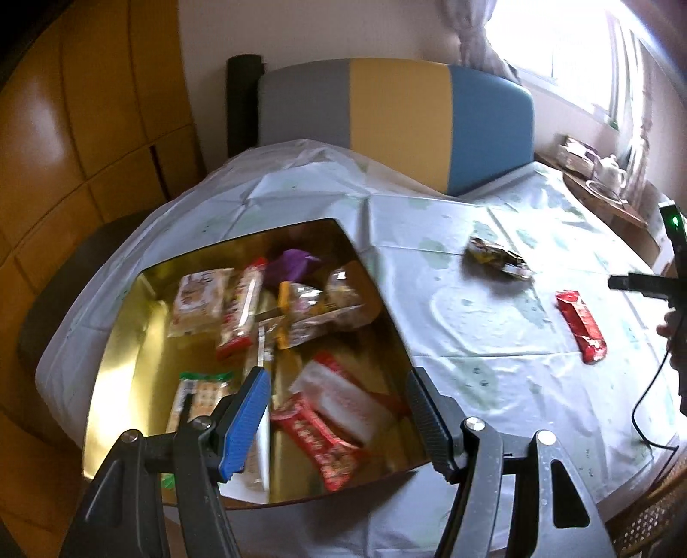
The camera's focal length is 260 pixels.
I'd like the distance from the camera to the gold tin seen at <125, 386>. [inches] 7.8in.
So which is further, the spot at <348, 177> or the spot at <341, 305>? The spot at <348, 177>.
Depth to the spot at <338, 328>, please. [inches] 8.9in.
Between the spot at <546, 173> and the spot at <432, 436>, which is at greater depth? The spot at <546, 173>.
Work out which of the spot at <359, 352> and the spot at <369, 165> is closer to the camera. The spot at <359, 352>.
